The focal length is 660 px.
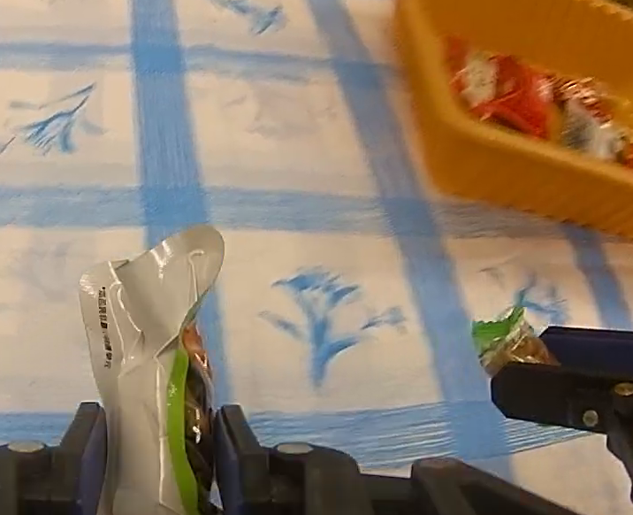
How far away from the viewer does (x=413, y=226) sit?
0.334 m

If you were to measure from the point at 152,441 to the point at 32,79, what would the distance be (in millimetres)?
261

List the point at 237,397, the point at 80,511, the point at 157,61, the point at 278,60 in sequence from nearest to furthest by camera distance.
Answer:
the point at 80,511, the point at 237,397, the point at 157,61, the point at 278,60

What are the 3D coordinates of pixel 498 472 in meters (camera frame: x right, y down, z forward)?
(0.081, 0.090, 0.267)

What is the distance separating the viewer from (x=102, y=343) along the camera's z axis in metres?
0.135

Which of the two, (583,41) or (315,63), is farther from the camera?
(583,41)

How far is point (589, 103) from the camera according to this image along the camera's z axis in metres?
0.428

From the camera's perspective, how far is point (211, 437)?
13.2cm

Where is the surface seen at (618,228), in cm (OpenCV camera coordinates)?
(19.0, -1.7, 38.1)

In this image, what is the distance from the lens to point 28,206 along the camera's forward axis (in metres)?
0.270

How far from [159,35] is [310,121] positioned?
0.105 meters

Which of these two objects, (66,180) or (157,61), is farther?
(157,61)

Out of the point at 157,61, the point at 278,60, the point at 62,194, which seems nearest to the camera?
the point at 62,194

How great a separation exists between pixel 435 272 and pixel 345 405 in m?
0.090

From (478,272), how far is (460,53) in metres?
0.150

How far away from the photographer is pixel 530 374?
0.654ft

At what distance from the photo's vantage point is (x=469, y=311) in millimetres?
313

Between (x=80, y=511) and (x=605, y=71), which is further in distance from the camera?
(x=605, y=71)

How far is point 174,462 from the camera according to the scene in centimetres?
12.4

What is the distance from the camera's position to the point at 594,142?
399 millimetres

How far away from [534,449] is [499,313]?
2.76 inches

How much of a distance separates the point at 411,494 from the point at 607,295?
300 millimetres

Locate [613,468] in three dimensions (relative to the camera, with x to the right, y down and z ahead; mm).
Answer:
(150, 99, 287)
